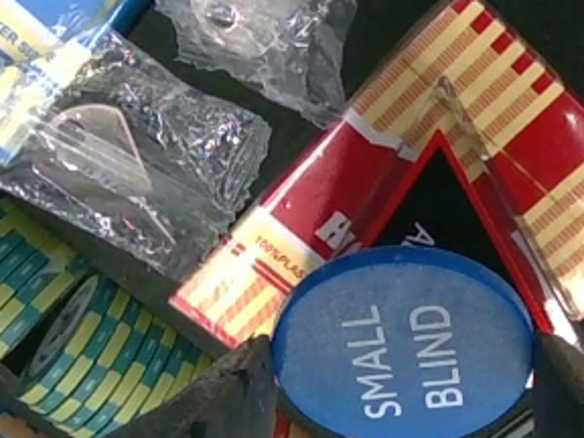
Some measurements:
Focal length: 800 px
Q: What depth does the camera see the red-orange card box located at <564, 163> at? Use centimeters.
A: 14.5 centimeters
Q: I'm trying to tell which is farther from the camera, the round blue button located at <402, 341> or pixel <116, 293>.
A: Pixel <116, 293>
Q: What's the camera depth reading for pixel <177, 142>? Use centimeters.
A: 16.4 centimeters
